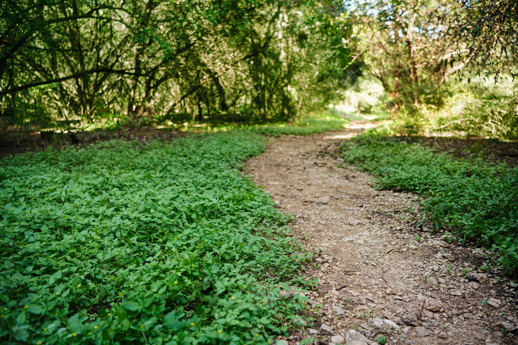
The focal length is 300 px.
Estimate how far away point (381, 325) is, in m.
2.746
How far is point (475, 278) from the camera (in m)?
3.377
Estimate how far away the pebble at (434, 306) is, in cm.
301.0
